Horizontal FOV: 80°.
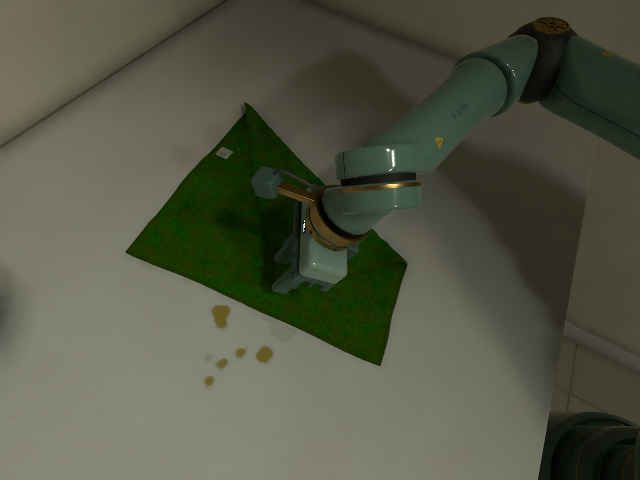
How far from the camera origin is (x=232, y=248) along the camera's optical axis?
56.4 centimetres

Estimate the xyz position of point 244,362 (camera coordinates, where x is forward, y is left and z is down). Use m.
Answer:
(0.480, 0.094, 0.153)

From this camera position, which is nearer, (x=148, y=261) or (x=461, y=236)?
(x=148, y=261)

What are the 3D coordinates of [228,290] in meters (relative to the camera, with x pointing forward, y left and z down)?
(0.527, 0.125, 0.069)

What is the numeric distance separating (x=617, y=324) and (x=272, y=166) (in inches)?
50.88

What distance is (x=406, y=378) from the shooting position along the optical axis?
48.9 centimetres

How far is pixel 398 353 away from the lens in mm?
506

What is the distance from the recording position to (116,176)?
61.7 centimetres

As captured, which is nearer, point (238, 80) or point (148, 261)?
point (148, 261)

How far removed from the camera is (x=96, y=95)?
0.71m

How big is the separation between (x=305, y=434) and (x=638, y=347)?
1.40 meters

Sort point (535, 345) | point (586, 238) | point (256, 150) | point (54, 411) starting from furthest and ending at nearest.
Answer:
point (586, 238)
point (256, 150)
point (535, 345)
point (54, 411)

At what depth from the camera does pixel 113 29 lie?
709 millimetres

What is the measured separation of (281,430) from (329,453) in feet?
0.20

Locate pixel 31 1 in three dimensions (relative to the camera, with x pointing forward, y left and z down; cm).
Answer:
(57.0, 42.8, -35.4)

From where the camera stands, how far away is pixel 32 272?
0.52 meters

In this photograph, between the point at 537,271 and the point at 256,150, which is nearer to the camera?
the point at 537,271

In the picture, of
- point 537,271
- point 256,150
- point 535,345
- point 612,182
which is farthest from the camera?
point 612,182

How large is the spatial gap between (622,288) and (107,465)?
1.36 metres

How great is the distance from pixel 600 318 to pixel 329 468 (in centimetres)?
126.5

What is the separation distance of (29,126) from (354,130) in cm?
56.5

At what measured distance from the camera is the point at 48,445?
412mm

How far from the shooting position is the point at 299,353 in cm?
49.3
